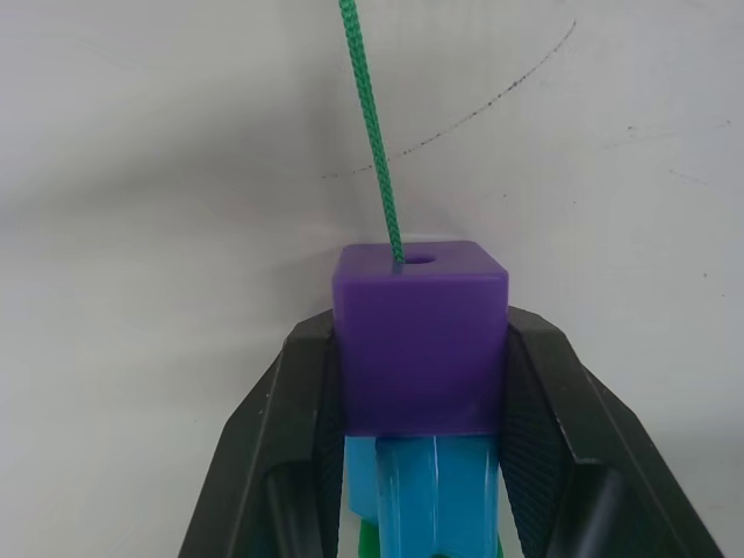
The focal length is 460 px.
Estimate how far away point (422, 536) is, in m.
0.088
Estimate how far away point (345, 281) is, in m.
0.073
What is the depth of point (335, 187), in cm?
9.5
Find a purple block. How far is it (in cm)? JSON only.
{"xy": [422, 322], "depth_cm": 7.4}
